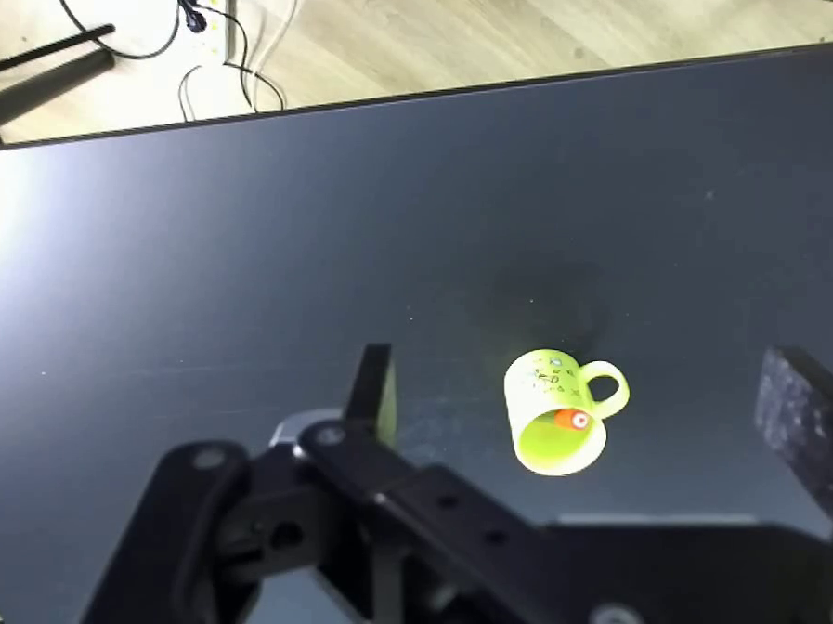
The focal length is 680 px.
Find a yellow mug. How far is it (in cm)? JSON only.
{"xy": [567, 413], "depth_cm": 62.4}
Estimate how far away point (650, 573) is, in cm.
8.7
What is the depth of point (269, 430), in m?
0.74
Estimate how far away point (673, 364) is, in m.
0.73
